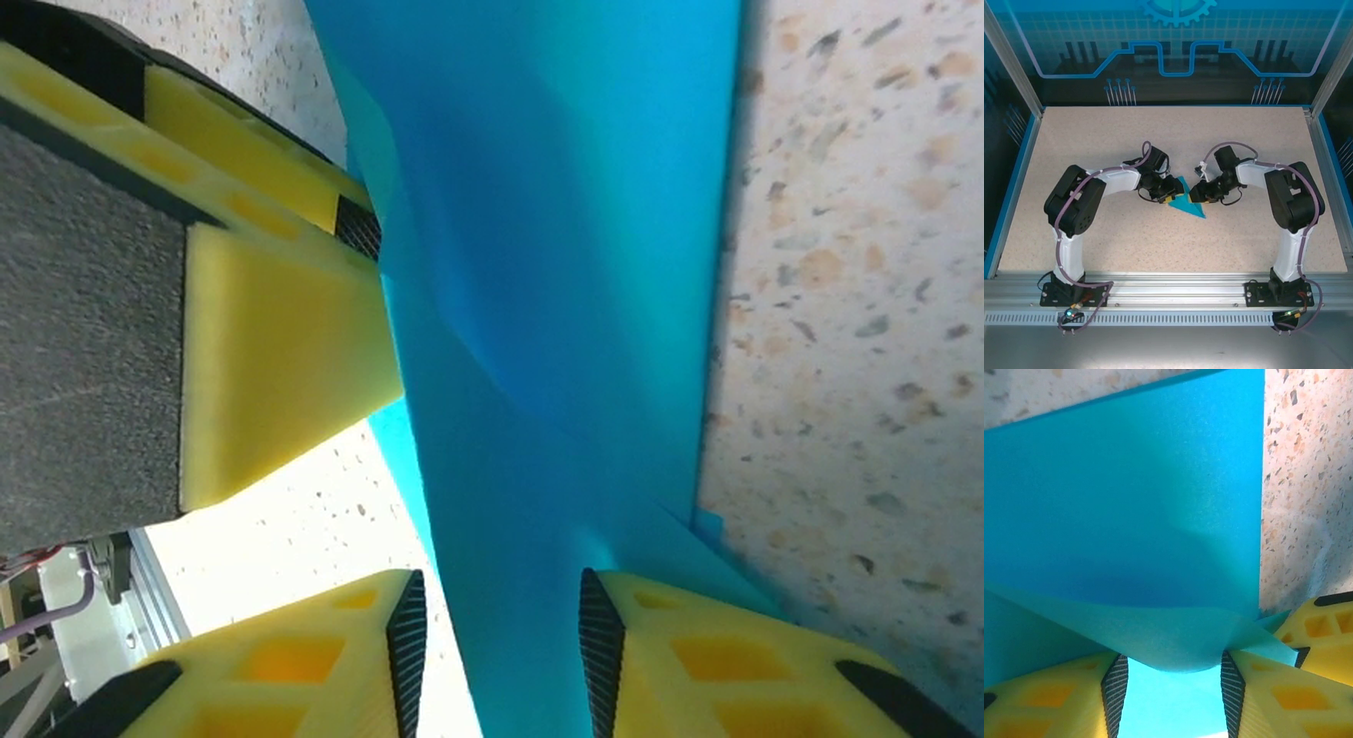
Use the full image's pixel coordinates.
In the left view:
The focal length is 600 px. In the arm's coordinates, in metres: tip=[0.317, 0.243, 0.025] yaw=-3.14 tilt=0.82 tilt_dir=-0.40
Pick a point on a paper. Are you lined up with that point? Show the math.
Paper: pixel (569, 229)
Where the gripper would land if it went straight down: (543, 576)
Error right in the image ≈ -0.001 m
Error up in the image ≈ 0.056 m
Image right, in the arm's axes = (cos(yaw), sin(yaw)) = (cos(-3.14), sin(-3.14)) = (-1.000, -0.002)
Image up, in the arm's axes = (-sin(yaw), cos(yaw)) = (0.002, -1.000)
Move = error right × image right + error up × image up = -0.001 × (-1.000, -0.002) + 0.056 × (0.002, -1.000) = (0.001, -0.056) m
Goal = tip + move = (0.317, 0.243) + (0.001, -0.056) = (0.318, 0.187) m
Length of the move = √(0.001² + (-0.056)²) = 0.056 m
Lined up (within 0.02 m)? 0.056 ≥ 0.02, so no
